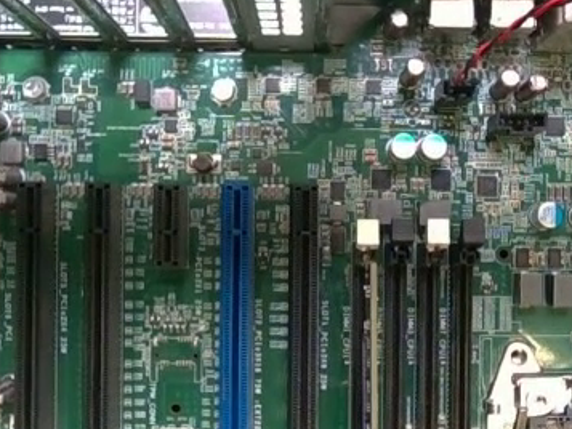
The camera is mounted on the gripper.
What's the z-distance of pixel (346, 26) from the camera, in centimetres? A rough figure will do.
20 centimetres, roughly.
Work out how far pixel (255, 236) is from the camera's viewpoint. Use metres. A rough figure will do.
That's 0.20 metres.
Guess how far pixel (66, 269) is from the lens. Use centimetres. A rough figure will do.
That's 20 centimetres.
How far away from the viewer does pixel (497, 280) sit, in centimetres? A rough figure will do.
Approximately 20 centimetres.
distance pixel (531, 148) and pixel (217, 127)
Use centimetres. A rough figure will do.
Roughly 10 centimetres in a straight line.
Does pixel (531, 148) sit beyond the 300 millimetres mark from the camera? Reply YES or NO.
NO
